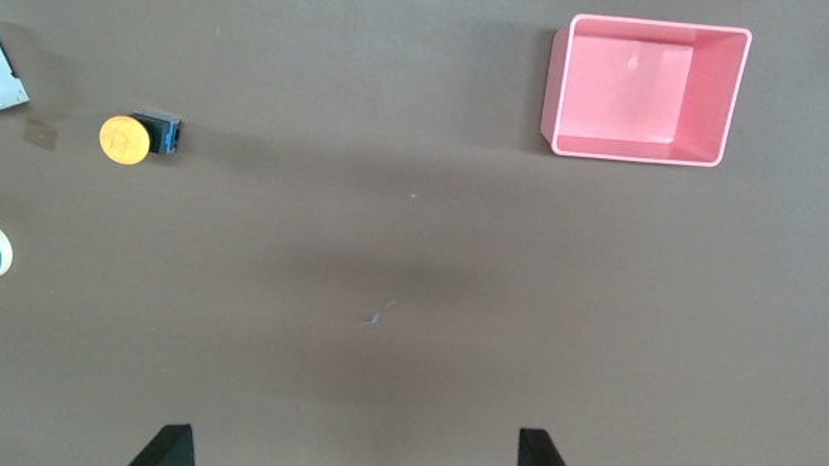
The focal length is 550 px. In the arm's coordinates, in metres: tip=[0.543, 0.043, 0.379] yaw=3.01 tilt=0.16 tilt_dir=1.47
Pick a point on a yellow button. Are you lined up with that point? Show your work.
Yellow button: at (124, 136)
Going straight down, the gripper lands at: (380, 195)
Offset right in the picture ≈ -0.203 m
Offset up in the picture ≈ 0.067 m
Picture right, in the arm's axes = (cos(yaw), sin(yaw)) = (cos(3.01), sin(3.01)) = (-0.991, 0.131)
Picture up, in the arm's axes = (-sin(yaw), cos(yaw)) = (-0.131, -0.991)
Move = offset right * picture right + offset up * picture up = -0.203 * (-0.991, 0.131) + 0.067 * (-0.131, -0.991) = (0.192, -0.093) m
Target = tip + move = (0.543, 0.043) + (0.192, -0.093) = (0.735, -0.050) m
Distance to move = sqrt(0.192^2 + (-0.093)^2) = 0.213 m
Lined up (within 0.02 m)? 0.213 >= 0.02, so no
